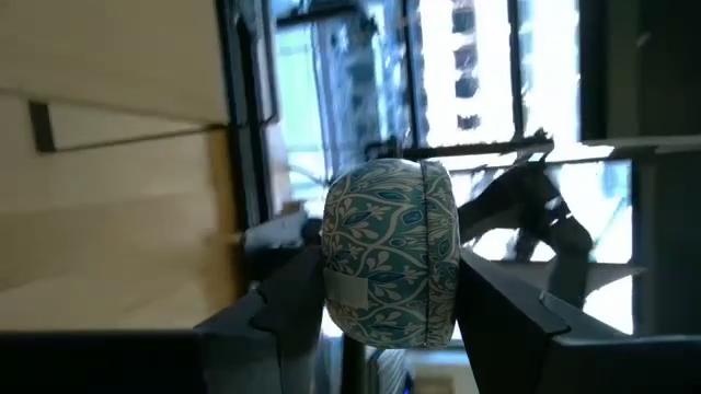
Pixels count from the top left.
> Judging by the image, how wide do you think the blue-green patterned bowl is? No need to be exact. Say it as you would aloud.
Thirty-six millimetres
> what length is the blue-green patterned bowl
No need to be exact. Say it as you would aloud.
Fifty-three millimetres
